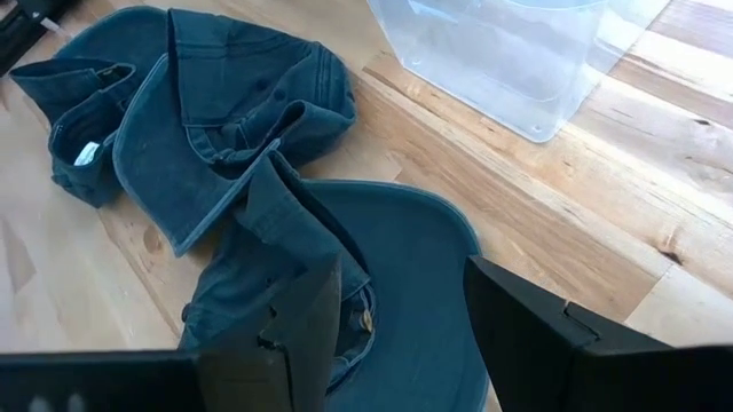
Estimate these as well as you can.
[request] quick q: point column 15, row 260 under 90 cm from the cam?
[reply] Yes
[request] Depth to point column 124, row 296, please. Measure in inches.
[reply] About 12.9 in
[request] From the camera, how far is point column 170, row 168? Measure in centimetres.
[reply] About 33.3 cm
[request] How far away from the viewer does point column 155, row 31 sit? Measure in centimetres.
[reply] About 38.6 cm
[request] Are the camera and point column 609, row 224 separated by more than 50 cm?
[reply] No
